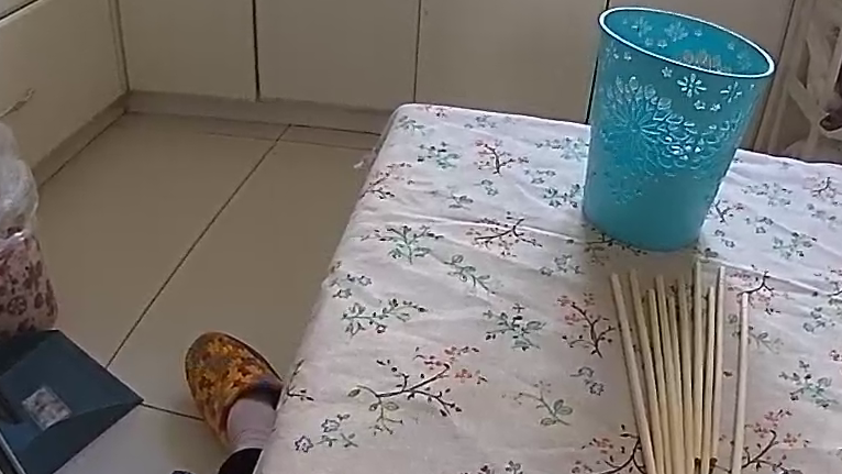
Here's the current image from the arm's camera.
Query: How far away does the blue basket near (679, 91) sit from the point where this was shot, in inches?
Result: around 16.5 inches
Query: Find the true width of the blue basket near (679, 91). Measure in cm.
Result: around 11.0 centimeters
